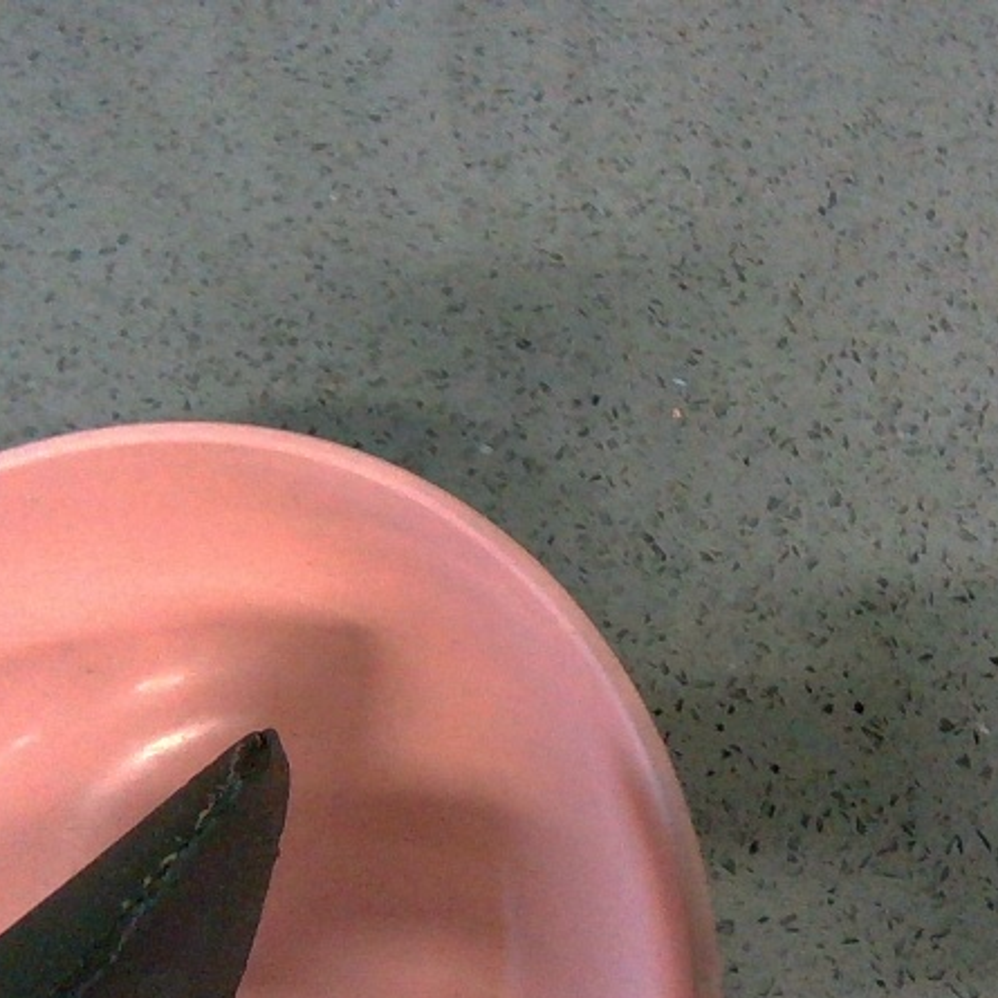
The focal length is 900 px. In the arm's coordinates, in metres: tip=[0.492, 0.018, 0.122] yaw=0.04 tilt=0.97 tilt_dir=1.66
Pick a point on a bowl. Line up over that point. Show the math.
Bowl: at (66, 617)
Going straight down, the gripper lands at: (618, 749)
Offset right in the picture: about -0.085 m
Offset up in the picture: about 0.025 m
Picture right, in the arm's axes = (cos(yaw), sin(yaw)) = (cos(0.04), sin(0.04)) = (0.999, 0.040)
Picture up, in the arm's axes = (-sin(yaw), cos(yaw)) = (-0.040, 0.999)
Move = offset right * picture right + offset up * picture up = -0.085 * (0.999, 0.040) + 0.025 * (-0.040, 0.999) = (-0.086, 0.022) m
New position = tip + move = (0.492, 0.018) + (-0.086, 0.022) = (0.406, 0.040) m
Distance to move = sqrt((-0.086)^2 + 0.022^2) = 0.089 m
Lined up before the move (within 0.02 m)? 0.089 >= 0.02, so no
